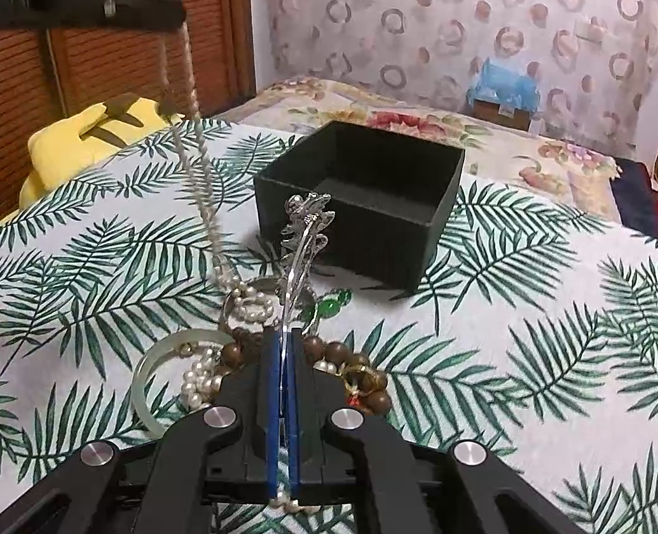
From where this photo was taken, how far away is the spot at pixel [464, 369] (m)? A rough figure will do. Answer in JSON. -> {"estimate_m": 0.22}
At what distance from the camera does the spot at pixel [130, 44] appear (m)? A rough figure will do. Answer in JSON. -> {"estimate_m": 0.85}
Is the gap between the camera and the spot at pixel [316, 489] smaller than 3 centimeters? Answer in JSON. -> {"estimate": false}
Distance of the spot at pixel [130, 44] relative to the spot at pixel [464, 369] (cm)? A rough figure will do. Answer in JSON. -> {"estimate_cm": 112}
